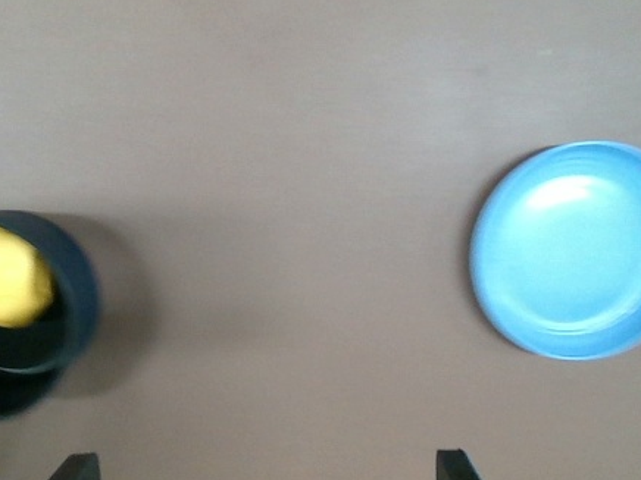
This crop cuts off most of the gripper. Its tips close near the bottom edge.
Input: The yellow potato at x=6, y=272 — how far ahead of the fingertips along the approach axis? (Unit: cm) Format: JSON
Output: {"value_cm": 30.8}
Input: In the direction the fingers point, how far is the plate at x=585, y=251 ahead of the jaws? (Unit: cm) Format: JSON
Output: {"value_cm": 35.4}
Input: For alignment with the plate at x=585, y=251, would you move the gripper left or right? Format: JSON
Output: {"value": "right"}
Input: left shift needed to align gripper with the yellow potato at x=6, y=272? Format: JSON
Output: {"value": true}
